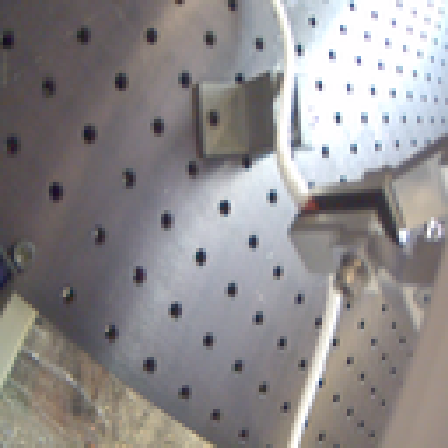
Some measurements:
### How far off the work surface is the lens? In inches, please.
6.4

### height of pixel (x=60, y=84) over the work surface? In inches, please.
0.0

